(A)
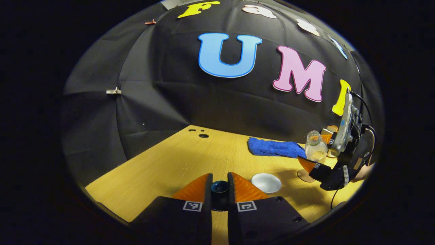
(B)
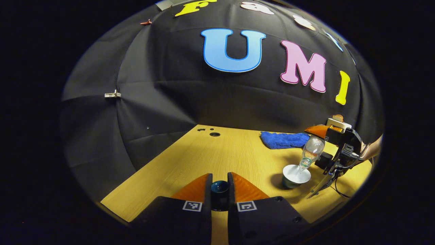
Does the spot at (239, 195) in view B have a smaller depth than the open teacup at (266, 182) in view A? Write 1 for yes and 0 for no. 1
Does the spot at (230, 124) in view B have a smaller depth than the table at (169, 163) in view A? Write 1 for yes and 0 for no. 0
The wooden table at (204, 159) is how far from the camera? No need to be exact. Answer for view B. 326 millimetres
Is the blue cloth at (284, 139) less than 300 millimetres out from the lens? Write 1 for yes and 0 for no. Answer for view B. 0
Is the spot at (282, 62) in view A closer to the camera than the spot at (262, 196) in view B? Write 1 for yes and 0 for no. 0
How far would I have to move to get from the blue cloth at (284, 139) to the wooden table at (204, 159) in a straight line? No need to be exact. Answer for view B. 374 millimetres
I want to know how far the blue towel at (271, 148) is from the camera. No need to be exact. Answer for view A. 453 millimetres
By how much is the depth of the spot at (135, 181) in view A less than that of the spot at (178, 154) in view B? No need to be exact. 162 millimetres
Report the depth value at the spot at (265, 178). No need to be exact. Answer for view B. 242 millimetres
